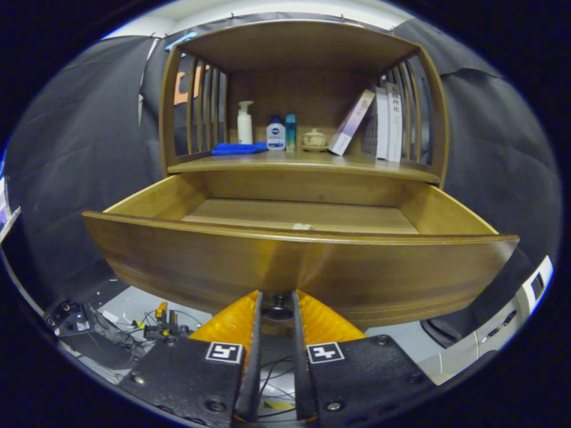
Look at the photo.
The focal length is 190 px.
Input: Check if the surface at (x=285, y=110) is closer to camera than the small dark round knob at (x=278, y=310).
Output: No
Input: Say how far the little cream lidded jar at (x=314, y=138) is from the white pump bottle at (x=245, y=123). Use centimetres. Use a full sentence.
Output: A straight line from the little cream lidded jar at (x=314, y=138) to the white pump bottle at (x=245, y=123) would be 22 cm long.
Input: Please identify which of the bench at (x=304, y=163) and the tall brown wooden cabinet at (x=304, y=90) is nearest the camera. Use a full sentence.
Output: Between the bench at (x=304, y=163) and the tall brown wooden cabinet at (x=304, y=90), the one closer to the camera is the bench.
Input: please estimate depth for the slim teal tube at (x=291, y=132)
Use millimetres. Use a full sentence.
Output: The camera sees the slim teal tube at (x=291, y=132) at a depth of 561 mm.
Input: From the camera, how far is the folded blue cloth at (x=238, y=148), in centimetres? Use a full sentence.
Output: The folded blue cloth at (x=238, y=148) appears at a camera distance of 50 cm.
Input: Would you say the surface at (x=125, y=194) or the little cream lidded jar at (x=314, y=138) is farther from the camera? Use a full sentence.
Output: Between the little cream lidded jar at (x=314, y=138) and the surface at (x=125, y=194), the one that lies farther from the camera is the surface at (x=125, y=194).
